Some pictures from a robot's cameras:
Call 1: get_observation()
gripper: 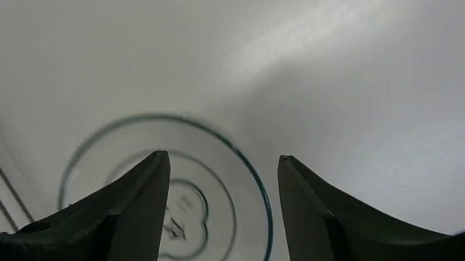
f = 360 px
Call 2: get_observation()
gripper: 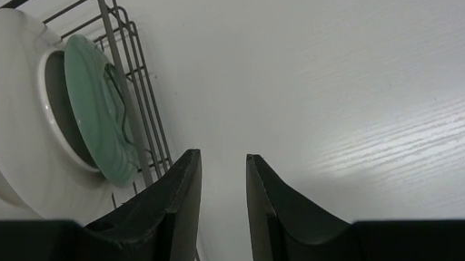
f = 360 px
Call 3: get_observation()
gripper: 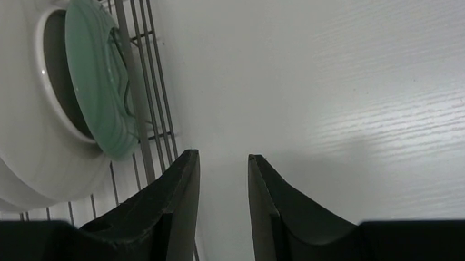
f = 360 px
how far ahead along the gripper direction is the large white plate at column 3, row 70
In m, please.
0.087 metres
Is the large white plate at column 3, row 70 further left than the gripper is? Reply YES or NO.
YES
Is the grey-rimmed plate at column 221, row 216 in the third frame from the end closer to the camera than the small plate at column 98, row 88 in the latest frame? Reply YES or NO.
NO
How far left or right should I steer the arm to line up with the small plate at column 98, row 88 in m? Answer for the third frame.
left by 0.094 metres
